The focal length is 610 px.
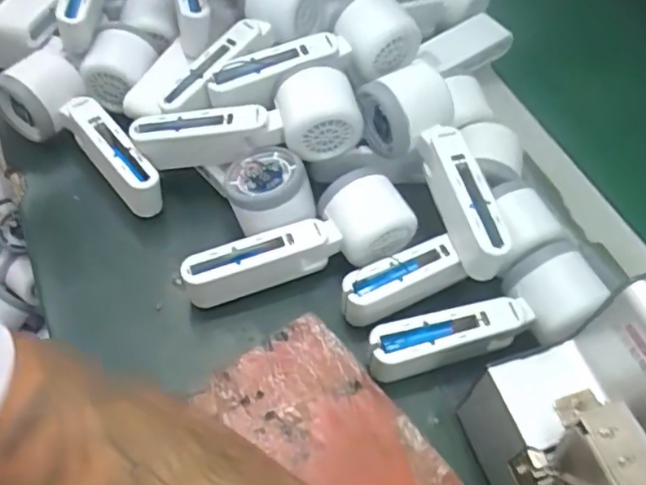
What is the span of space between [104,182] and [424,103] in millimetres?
248

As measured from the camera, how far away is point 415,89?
1.449 feet

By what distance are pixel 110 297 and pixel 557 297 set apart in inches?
12.62

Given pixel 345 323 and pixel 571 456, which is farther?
pixel 345 323

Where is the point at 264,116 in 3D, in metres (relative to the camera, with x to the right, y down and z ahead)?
(-0.042, -0.091, 0.445)

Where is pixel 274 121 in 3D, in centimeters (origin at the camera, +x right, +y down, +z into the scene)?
(-3.6, -9.0, 45.3)

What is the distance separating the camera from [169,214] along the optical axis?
1.562 ft

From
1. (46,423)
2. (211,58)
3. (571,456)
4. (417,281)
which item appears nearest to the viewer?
(46,423)

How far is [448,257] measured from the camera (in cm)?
42.3

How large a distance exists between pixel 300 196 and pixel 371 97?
0.090m

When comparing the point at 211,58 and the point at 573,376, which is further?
the point at 211,58

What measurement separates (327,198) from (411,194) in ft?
0.328

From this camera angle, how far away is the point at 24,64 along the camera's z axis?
0.486 metres

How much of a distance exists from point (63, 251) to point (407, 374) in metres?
0.279

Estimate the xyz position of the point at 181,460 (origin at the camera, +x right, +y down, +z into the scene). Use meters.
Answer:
(-0.058, 0.089, 0.251)

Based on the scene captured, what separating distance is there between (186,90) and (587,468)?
35.9cm

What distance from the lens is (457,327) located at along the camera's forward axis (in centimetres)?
40.0

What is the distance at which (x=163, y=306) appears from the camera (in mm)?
436

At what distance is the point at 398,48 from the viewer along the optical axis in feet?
1.544

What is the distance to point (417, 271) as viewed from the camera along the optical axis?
41.7cm

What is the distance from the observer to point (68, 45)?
49.1cm

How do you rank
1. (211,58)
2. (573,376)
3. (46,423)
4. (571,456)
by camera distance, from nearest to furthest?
1. (46,423)
2. (571,456)
3. (573,376)
4. (211,58)
